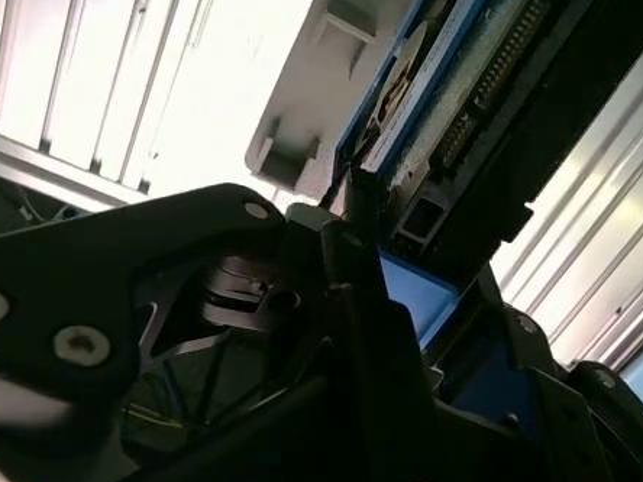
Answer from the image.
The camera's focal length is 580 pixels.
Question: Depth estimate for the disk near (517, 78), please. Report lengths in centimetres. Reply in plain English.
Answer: 11.3 centimetres, roughly.

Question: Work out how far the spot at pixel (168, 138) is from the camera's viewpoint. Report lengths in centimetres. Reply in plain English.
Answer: It's 46.4 centimetres away.

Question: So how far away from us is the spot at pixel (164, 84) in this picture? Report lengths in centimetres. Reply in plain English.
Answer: The depth is 44.2 centimetres.

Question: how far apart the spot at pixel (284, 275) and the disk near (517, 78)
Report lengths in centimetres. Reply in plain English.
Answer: My estimate is 6.1 centimetres.

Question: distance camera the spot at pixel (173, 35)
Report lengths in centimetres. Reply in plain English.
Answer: 42.4 centimetres from the camera.

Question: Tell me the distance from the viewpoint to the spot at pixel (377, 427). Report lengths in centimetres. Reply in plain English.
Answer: 7.3 centimetres, roughly.

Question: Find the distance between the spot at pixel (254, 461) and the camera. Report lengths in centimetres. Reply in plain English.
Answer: About 7.1 centimetres.

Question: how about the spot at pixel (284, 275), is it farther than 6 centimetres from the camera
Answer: yep

